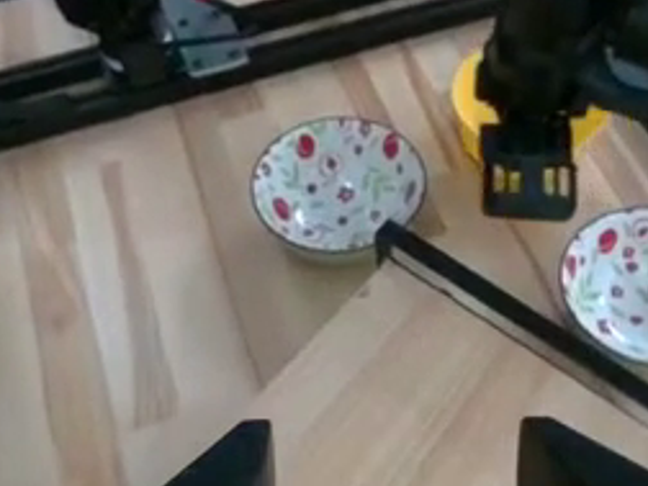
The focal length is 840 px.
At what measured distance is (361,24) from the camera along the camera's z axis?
29.42 inches

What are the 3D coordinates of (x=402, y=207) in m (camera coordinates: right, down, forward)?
(0.058, -0.026, 0.623)

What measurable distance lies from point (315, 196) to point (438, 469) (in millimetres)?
312

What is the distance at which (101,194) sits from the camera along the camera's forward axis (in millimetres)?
670

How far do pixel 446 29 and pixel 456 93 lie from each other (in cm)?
11.8

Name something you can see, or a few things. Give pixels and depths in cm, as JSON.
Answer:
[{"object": "board", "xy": [543, 374], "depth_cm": 39.1}]

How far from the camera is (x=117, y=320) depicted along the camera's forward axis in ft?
1.96

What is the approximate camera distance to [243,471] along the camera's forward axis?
87 mm

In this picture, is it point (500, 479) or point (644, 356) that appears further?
point (644, 356)

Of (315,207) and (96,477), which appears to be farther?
(315,207)

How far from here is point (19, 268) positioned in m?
0.63

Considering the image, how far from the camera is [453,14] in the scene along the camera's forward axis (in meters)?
0.75

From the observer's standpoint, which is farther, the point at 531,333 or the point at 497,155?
the point at 497,155

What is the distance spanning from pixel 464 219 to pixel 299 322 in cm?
14.8

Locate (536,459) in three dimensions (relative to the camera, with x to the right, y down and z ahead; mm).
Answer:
(25, 25, 96)

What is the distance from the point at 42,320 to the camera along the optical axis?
60.3cm

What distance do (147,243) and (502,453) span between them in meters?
0.35

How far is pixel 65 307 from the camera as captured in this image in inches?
23.93
